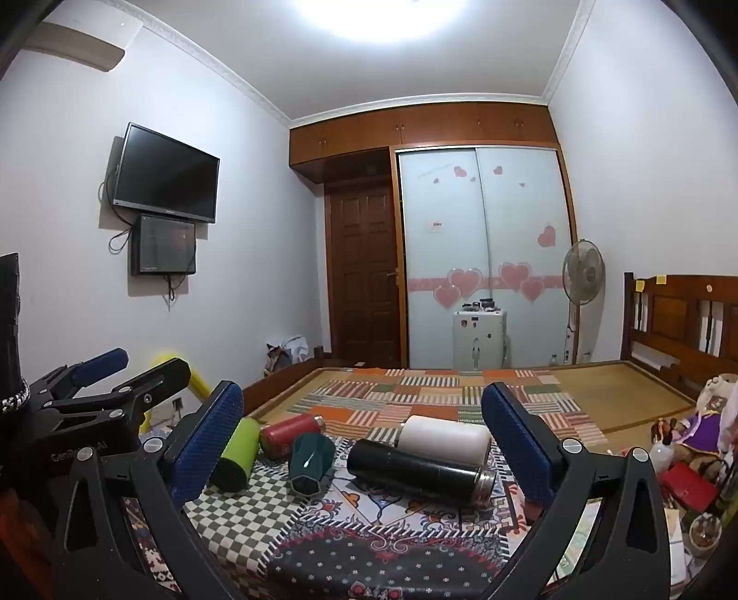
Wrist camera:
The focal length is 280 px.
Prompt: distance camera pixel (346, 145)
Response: roughly 233.4cm

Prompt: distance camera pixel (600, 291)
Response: roughly 148.9cm

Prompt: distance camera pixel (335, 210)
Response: roughly 310.7cm

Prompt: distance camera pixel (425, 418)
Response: roughly 41.8cm

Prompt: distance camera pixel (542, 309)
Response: roughly 198.3cm

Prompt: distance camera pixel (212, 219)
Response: roughly 150.4cm

